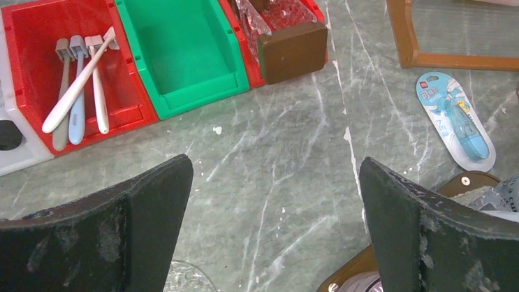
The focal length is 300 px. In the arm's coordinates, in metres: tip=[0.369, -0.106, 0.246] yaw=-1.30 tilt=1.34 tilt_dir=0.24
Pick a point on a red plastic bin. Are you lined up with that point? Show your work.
Red plastic bin: at (44, 21)
Going straight down, the gripper lands at: (259, 226)
Gap right in the picture ≈ -0.281 m
Gap up in the picture ≈ 0.229 m
Picture right, in the arm's axes = (cos(yaw), sin(yaw)) = (cos(-1.30), sin(-1.30)) = (0.267, -0.964)
Picture up, in the arm's axes = (-sin(yaw), cos(yaw)) = (0.964, 0.267)
Move = gap right * picture right + gap up * picture up = -0.281 * (0.267, -0.964) + 0.229 * (0.964, 0.267) = (0.146, 0.332) m
Target = tip + move = (0.369, -0.106) + (0.146, 0.332) = (0.515, 0.226) m
Length of the move = sqrt(0.146^2 + 0.332^2) = 0.363 m
Lined up (within 0.02 m)? 0.363 >= 0.02, so no
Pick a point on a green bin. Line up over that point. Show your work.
Green bin: at (184, 43)
Going straight down, the gripper lands at: (259, 226)
Gap right in the picture ≈ -0.125 m
Gap up in the picture ≈ 0.257 m
Picture right, in the arm's axes = (cos(yaw), sin(yaw)) = (cos(-1.30), sin(-1.30)) = (0.267, -0.964)
Picture up, in the arm's axes = (-sin(yaw), cos(yaw)) = (0.964, 0.267)
Move = gap right * picture right + gap up * picture up = -0.125 * (0.267, -0.964) + 0.257 * (0.964, 0.267) = (0.214, 0.189) m
Target = tip + move = (0.369, -0.106) + (0.214, 0.189) = (0.583, 0.083) m
Length of the move = sqrt(0.214^2 + 0.189^2) = 0.286 m
Lined up to begin with (within 0.02 m)? 0.286 >= 0.02, so no
